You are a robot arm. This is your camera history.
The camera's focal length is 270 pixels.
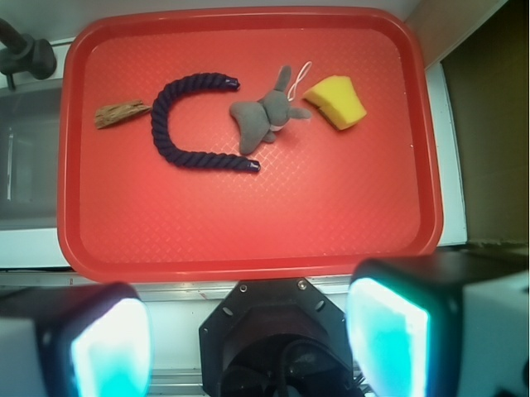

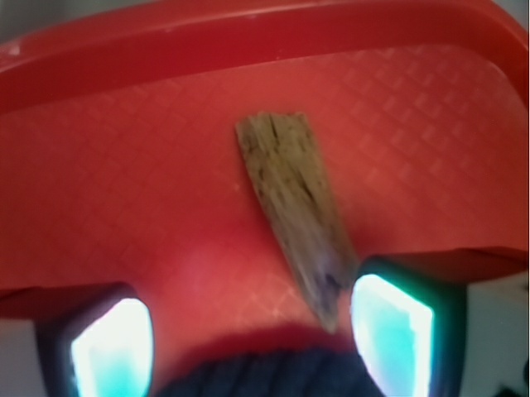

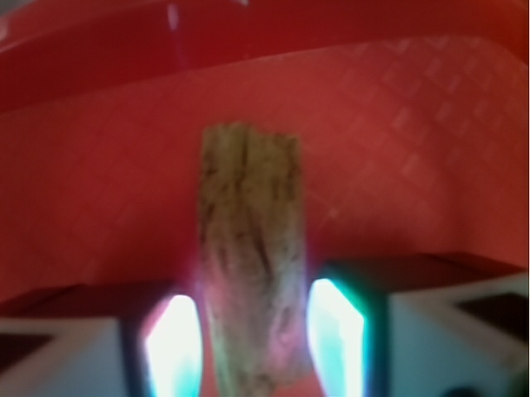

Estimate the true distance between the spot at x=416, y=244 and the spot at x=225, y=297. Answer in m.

~0.05 m

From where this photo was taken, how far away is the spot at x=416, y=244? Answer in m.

~0.07 m

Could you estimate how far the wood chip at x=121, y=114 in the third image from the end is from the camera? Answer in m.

~0.29 m

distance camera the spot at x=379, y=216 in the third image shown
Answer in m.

~0.07 m

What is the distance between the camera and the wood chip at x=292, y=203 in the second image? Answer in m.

~0.07 m

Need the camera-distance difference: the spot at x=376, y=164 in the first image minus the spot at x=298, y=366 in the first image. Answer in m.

~0.09 m

